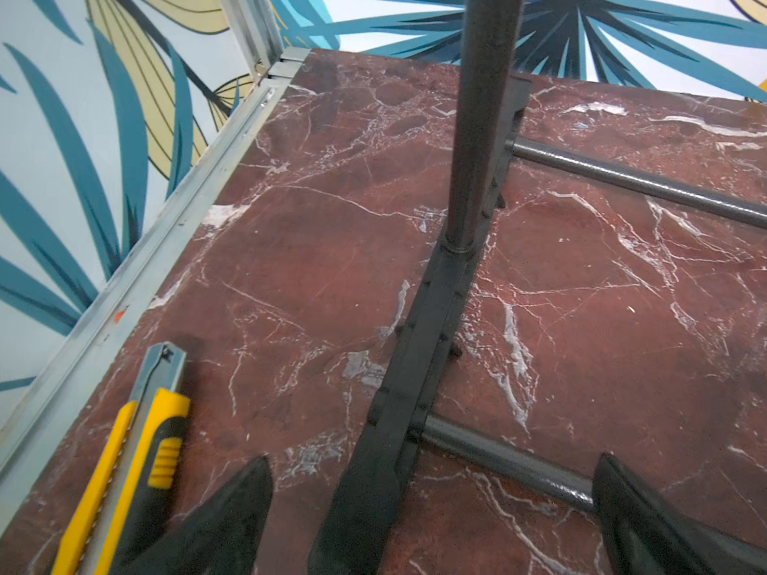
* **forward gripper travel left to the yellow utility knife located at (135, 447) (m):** 0.038
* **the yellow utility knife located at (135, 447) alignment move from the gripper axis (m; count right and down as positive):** (-0.135, 0.040)
